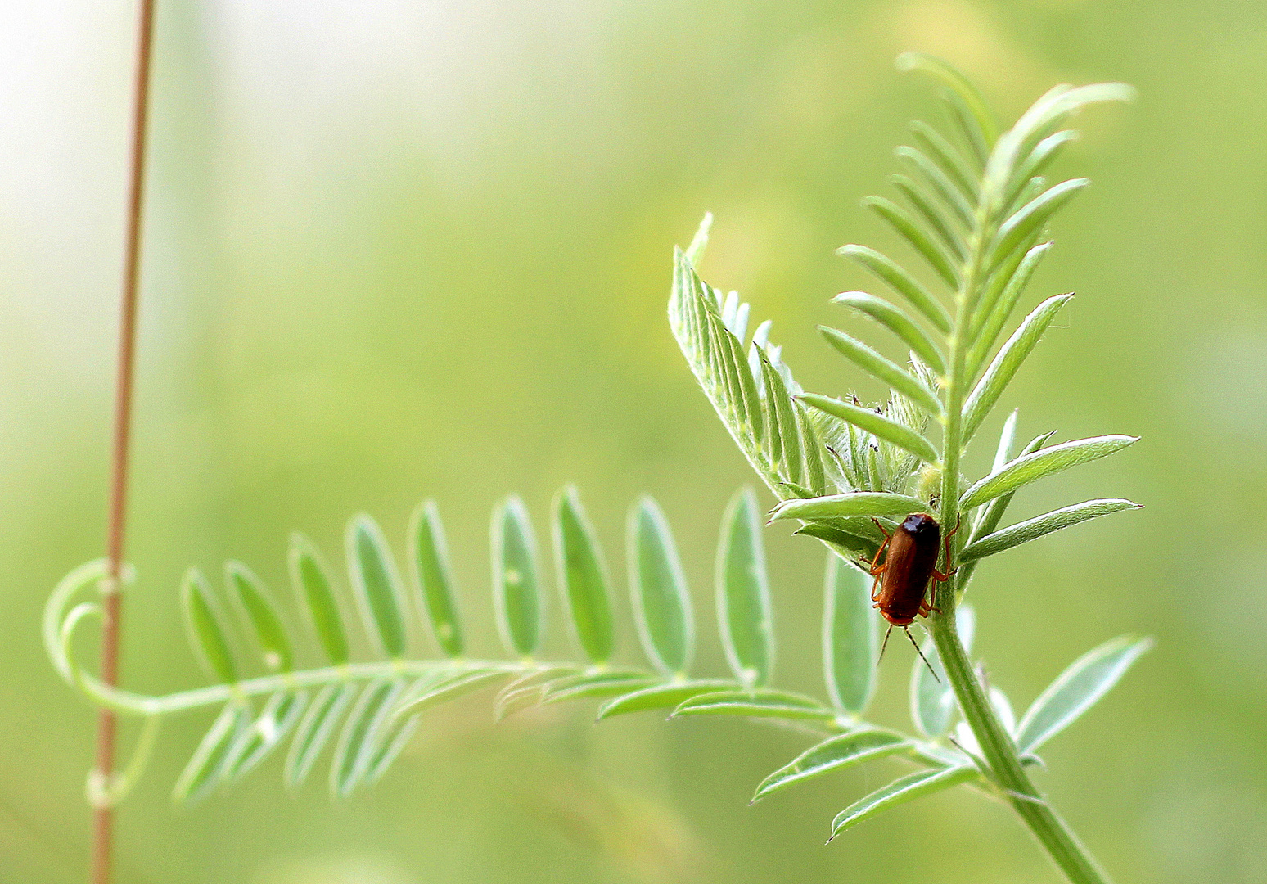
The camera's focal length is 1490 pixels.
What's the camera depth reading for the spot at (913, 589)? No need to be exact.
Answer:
around 10 centimeters
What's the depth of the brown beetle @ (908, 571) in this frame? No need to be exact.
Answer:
around 10 centimeters
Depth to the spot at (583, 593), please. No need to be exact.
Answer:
around 15 centimeters
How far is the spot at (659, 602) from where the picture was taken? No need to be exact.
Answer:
around 15 centimeters
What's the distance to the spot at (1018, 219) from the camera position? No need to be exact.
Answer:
around 10 centimeters
